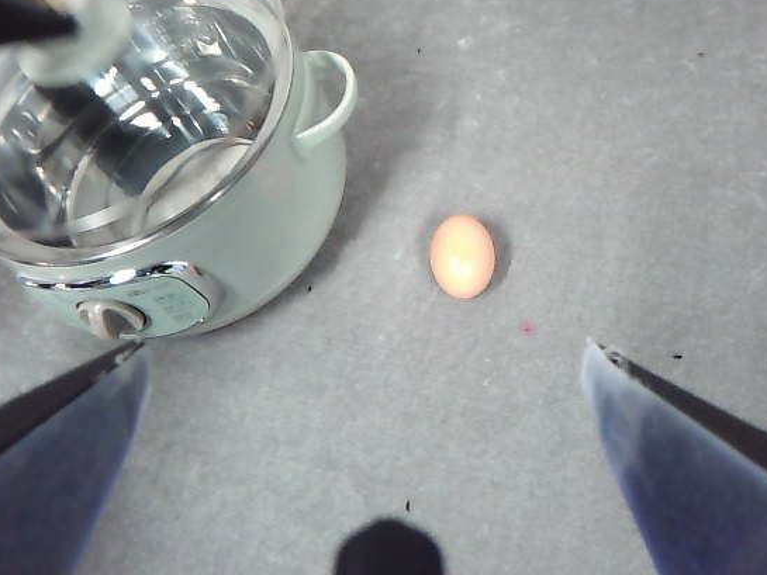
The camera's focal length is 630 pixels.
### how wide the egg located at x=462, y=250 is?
Looks like 1.6in.

